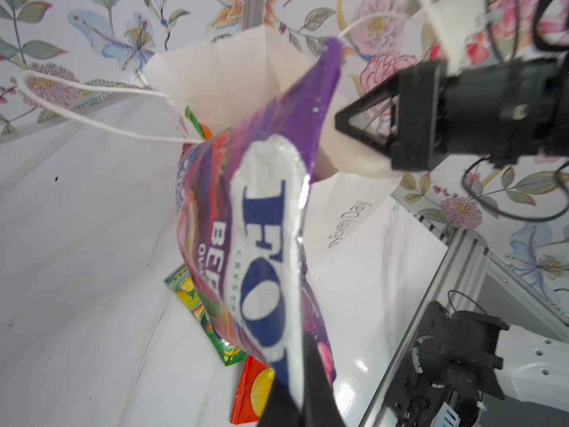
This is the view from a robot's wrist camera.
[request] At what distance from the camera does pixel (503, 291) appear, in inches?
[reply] About 20.0 inches
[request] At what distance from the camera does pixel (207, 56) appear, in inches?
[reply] About 10.5 inches
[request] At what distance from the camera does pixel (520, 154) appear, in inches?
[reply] About 5.6 inches
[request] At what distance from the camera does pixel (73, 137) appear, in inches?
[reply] About 18.9 inches
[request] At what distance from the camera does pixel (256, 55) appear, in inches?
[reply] About 10.9 inches
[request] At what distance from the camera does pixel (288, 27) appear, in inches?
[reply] About 24.1 inches
